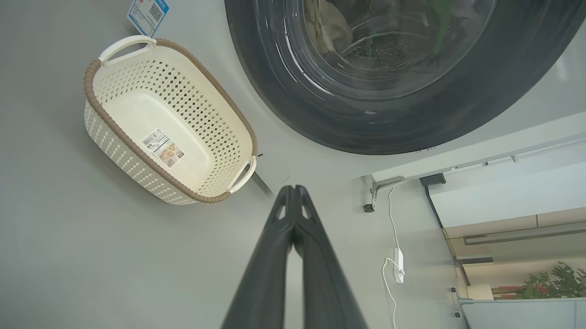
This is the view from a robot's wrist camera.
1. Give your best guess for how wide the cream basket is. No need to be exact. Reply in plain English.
In reality, the cream basket is 30 cm wide.
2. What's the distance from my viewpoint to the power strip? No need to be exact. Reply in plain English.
The power strip has a depth from the camera of 145 cm.
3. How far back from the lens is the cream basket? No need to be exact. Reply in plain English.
Relative to the camera, the cream basket sits at a depth of 42 cm.
